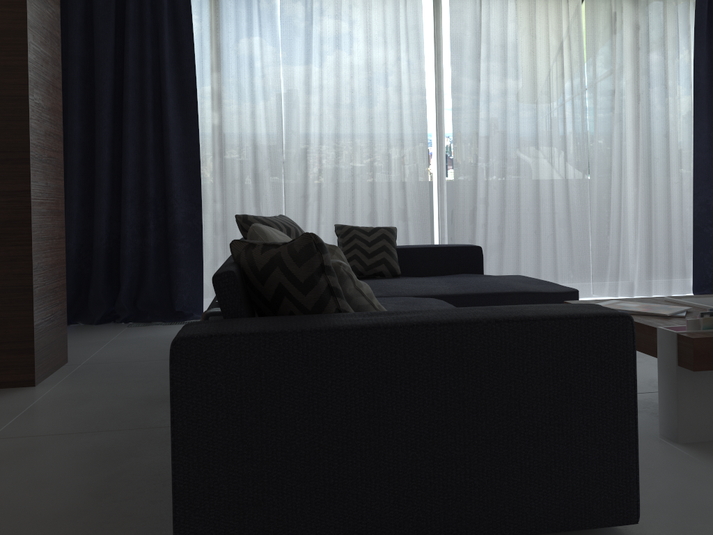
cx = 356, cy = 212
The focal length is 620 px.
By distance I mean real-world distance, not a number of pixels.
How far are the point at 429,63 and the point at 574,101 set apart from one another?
3.90ft

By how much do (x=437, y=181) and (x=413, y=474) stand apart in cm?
367

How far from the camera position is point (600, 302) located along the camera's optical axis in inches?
96.7

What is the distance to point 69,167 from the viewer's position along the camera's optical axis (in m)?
4.24

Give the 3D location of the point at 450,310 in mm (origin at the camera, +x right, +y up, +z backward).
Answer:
(212, -220, -1384)

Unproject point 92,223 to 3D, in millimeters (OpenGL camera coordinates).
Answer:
(-1857, -80, -4333)

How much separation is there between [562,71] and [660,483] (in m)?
3.74

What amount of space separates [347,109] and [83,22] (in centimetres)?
196

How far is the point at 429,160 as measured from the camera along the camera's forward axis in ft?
15.9

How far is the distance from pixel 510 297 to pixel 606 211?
204cm

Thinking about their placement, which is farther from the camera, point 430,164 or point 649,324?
point 430,164

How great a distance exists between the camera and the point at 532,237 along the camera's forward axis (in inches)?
189

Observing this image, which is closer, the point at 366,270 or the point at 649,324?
the point at 649,324

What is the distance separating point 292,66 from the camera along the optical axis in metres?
4.58

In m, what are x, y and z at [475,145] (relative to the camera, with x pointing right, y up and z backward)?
(0.91, 0.51, -4.69)

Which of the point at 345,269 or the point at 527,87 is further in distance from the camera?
the point at 527,87

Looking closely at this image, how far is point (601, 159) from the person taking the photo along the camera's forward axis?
4.92m

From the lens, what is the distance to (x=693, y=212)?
5004mm

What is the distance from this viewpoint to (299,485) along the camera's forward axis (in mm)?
1250

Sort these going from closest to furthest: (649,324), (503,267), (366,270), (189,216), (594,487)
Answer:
1. (594,487)
2. (649,324)
3. (366,270)
4. (189,216)
5. (503,267)

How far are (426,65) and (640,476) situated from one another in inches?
146

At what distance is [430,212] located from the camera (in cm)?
485

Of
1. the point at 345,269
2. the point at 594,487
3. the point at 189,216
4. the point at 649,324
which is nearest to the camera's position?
the point at 594,487
